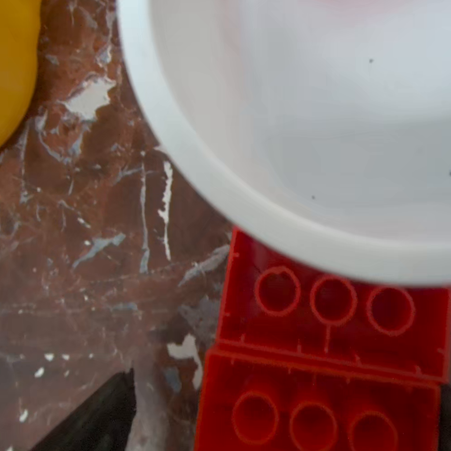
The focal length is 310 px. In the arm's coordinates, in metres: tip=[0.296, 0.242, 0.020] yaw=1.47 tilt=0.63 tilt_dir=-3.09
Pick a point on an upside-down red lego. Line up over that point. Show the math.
Upside-down red lego: at (318, 420)
Going straight down, the gripper lands at: (267, 388)
Gap right in the image: about 0.016 m
Gap up in the image: about -0.004 m
Image right, in the arm's axes = (cos(yaw), sin(yaw)) = (cos(1.47), sin(1.47)) = (0.101, 0.995)
Image up, in the arm's axes = (-sin(yaw), cos(yaw)) = (-0.995, 0.101)
Move = gap right * image right + gap up * image up = 0.016 * (0.101, 0.995) + (-0.004) * (-0.995, 0.101) = (0.006, 0.016) m
Target = tip + move = (0.296, 0.242) + (0.006, 0.016) = (0.302, 0.258) m
Distance to move = sqrt(0.006^2 + 0.016^2) = 0.017 m
Lined up already (within 0.02 m)? 0.017 < 0.02, so yes
